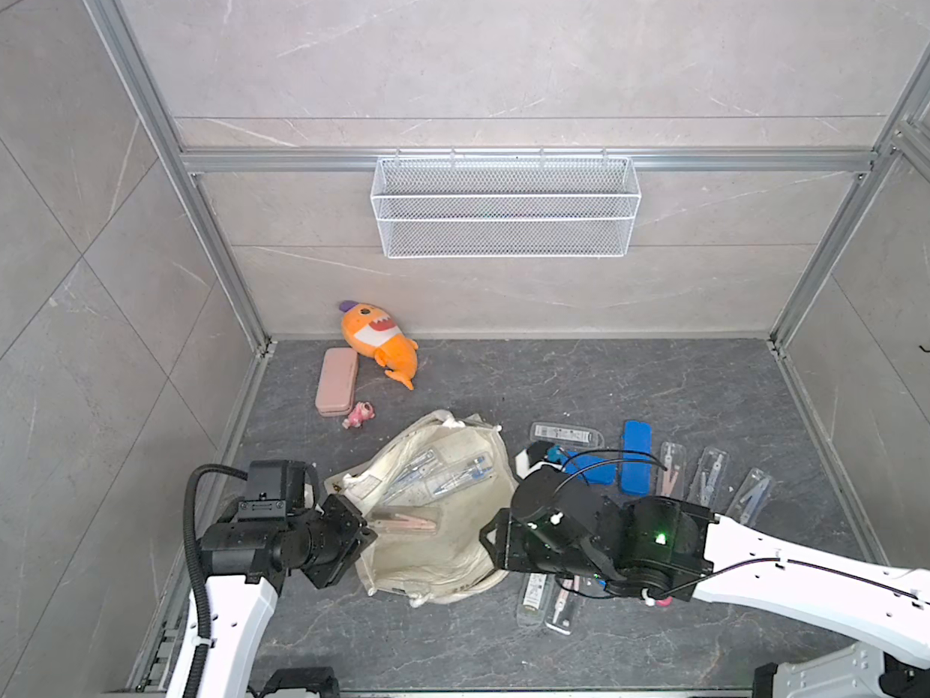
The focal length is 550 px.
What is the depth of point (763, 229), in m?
1.052
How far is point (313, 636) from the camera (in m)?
0.834
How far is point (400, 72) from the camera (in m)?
0.834
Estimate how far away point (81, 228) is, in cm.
74.0
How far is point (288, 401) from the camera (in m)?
1.122
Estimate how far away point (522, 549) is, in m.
0.596
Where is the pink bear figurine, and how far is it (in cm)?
(361, 412), 107.2 cm
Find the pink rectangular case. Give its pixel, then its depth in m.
(337, 380), 1.126 m
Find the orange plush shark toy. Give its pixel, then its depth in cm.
(370, 332), 112.9 cm
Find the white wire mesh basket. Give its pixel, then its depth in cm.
(499, 213), 90.1 cm
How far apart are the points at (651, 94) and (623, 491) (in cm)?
66.3
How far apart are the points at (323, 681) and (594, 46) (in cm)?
94.1
